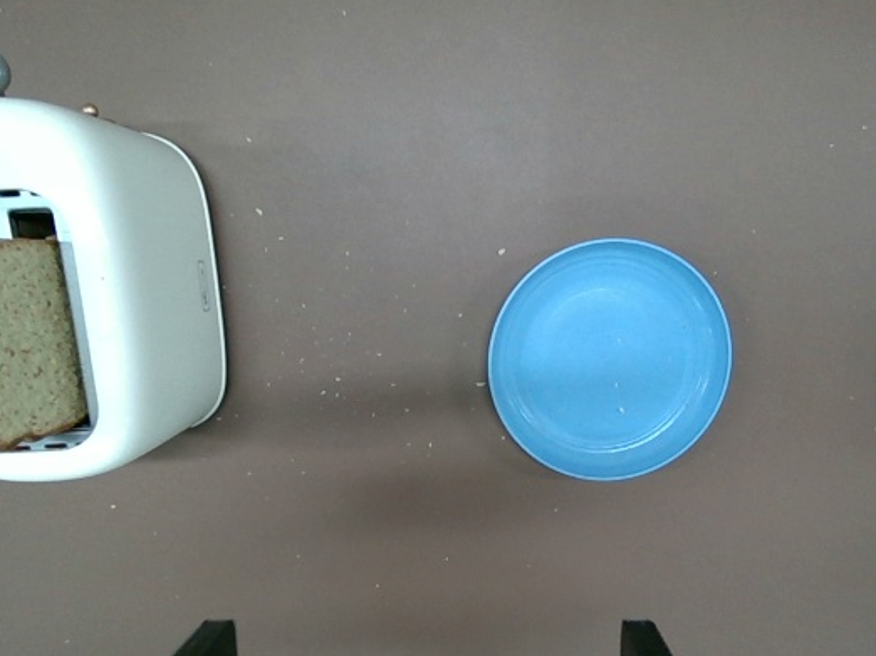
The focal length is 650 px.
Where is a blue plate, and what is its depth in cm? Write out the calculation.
Position in the image: (610, 348)
Opposite edges: (489, 359), (730, 359)
Span in the image = 730 - 489 = 241 px
Actual span: about 19.7 cm
Distance from the camera = focal length * actual span / span in the image = 650 * 19.7 / 241 = 53.1 cm
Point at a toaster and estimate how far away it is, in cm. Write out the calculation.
Position in the image: (20, 170)
Opposite edges: (60, 108), (94, 473)
Span in the image = sqrt((94 - 60)^2 + (473 - 108)^2) = 367 px
Actual span: about 21.2 cm
Distance from the camera = focal length * actual span / span in the image = 650 * 21.2 / 367 = 37.5 cm
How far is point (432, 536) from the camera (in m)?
0.577
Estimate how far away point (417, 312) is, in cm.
53.7
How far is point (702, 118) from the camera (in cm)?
51.1
